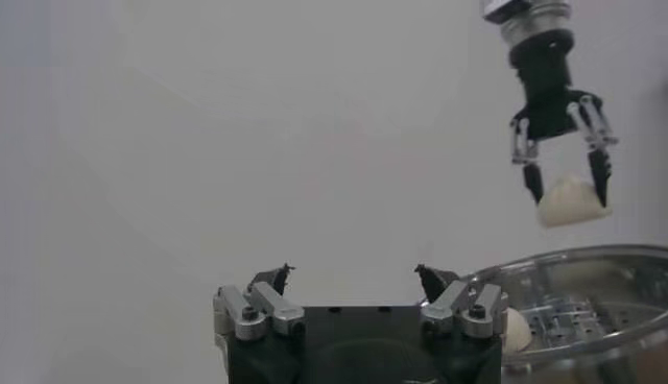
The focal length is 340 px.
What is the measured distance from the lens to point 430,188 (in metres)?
0.711

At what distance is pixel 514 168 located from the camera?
0.747 meters

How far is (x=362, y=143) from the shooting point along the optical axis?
2.287 feet

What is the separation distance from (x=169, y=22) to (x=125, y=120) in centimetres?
20.6

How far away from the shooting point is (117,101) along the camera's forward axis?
629mm

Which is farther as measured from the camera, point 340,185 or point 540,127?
point 340,185

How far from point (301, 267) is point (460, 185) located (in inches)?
14.62

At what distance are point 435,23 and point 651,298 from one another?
62.9cm

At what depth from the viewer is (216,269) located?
63.8 centimetres

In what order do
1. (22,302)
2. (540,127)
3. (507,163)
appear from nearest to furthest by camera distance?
1. (540,127)
2. (22,302)
3. (507,163)

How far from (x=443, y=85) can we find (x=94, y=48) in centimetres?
68.8

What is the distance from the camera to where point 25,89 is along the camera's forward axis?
603 mm

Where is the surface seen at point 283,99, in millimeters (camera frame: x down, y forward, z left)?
(-185, 678, 103)

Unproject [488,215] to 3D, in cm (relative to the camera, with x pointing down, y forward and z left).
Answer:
(4.7, 72.4, -32.4)

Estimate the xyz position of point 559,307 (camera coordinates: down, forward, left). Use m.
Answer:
(0.152, 0.455, -0.300)

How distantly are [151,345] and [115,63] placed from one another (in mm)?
523

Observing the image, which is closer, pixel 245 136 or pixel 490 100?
pixel 245 136

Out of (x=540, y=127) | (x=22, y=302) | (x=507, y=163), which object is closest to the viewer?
(x=540, y=127)

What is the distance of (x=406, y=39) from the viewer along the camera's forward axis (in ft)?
2.409

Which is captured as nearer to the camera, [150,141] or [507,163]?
[150,141]

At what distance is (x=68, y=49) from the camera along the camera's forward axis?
2.033 feet

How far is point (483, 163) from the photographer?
2.417 ft

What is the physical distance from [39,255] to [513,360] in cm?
73.6
